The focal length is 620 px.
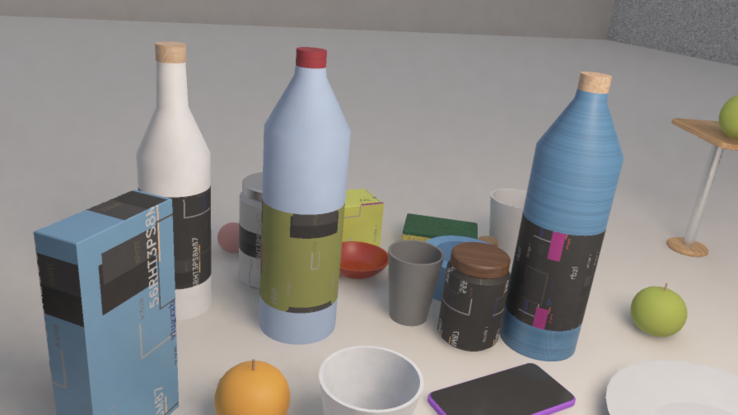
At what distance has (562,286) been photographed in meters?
0.653

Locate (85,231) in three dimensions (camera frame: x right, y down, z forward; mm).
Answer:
(-195, 17, 424)

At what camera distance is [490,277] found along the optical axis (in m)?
0.655

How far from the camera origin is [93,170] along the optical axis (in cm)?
111.8

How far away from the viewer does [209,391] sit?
0.593m

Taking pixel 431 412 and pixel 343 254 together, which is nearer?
pixel 431 412

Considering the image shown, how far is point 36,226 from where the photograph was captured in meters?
0.889

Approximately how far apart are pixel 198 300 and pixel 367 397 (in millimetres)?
249

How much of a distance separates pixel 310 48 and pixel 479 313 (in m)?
0.329

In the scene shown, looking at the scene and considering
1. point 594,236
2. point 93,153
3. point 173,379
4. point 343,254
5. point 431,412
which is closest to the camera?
point 173,379

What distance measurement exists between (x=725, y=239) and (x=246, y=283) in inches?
32.75

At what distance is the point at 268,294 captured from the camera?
665mm

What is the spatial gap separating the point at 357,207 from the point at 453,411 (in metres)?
0.360

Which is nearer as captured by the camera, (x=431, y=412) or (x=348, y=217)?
(x=431, y=412)

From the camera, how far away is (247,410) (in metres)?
0.512

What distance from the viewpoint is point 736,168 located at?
151.9 centimetres

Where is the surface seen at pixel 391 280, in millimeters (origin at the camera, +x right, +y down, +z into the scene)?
(26, 85, 718)

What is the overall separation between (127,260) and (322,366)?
0.594ft

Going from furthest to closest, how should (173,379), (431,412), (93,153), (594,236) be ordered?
(93,153), (594,236), (431,412), (173,379)

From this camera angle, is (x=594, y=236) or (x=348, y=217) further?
(x=348, y=217)

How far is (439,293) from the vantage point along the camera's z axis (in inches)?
31.02

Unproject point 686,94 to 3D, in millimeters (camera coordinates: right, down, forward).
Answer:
(1294, -461, 2517)

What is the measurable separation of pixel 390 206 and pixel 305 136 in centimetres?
50.6
